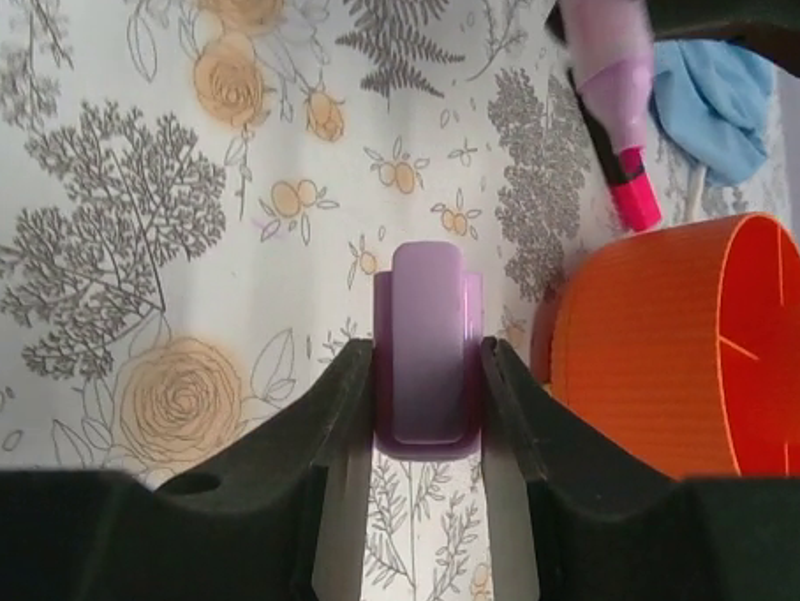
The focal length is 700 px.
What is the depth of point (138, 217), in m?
0.205
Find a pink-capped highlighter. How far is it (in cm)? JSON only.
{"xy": [608, 37], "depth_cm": 16.5}
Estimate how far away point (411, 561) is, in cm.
26.3
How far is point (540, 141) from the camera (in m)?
0.365
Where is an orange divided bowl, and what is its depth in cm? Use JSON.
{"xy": [700, 353], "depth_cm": 26.4}
